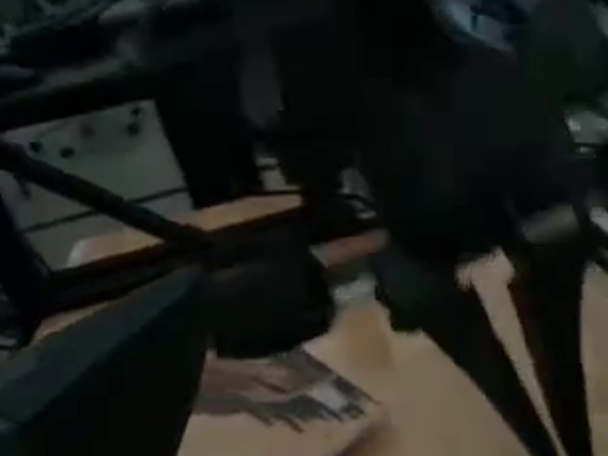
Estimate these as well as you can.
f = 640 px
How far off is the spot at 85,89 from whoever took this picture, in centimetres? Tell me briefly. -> About 109.9 centimeters from the camera.
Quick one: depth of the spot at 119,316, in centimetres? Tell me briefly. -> Depth: 8.6 centimeters.
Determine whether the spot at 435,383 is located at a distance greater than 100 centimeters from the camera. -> No.
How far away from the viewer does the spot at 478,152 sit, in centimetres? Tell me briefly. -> Estimated at 20.5 centimeters.
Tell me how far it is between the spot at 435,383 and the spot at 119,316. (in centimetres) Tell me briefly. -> Somewhere around 50.3 centimeters.
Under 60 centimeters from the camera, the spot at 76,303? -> No.
